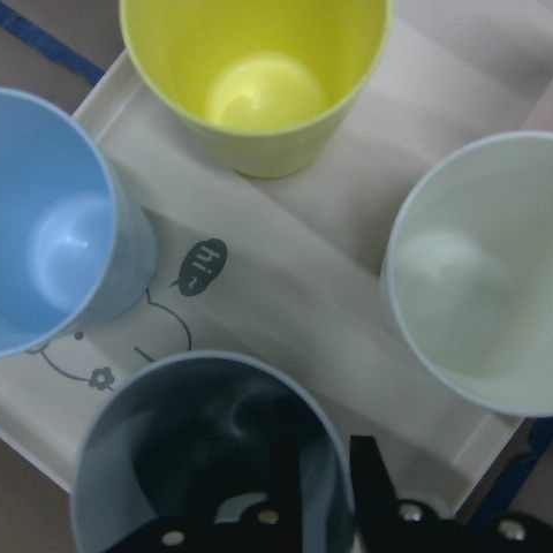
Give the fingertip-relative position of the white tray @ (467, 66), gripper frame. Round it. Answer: 7cm right, 14cm up, 9cm forward
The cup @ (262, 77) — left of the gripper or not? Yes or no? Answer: yes
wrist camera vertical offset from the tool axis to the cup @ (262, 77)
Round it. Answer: 13cm up
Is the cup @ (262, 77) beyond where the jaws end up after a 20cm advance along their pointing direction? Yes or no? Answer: no
